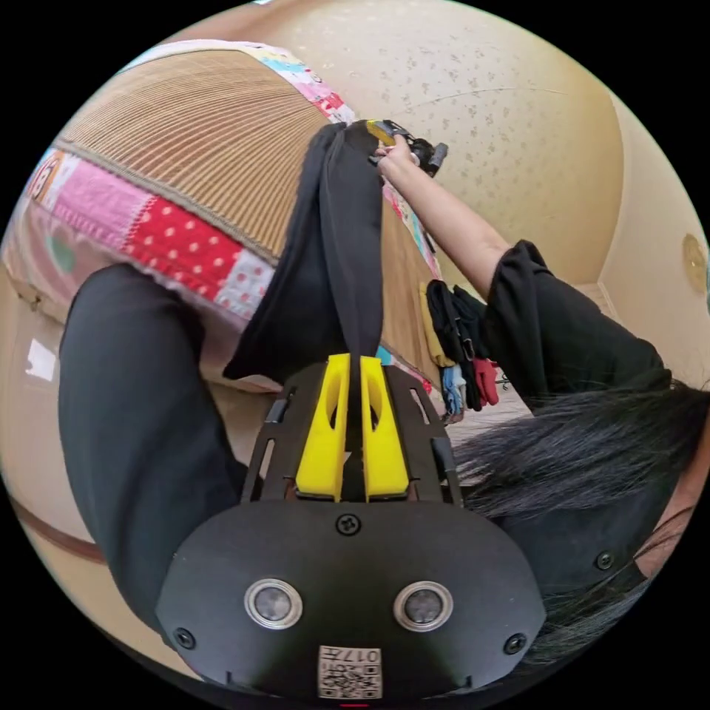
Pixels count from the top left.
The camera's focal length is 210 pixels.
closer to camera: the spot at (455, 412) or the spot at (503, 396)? spot at (455, 412)
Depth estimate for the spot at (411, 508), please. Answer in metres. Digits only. 0.050
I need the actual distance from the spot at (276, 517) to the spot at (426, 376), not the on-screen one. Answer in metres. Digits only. 0.758
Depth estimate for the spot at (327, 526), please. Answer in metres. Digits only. 0.046
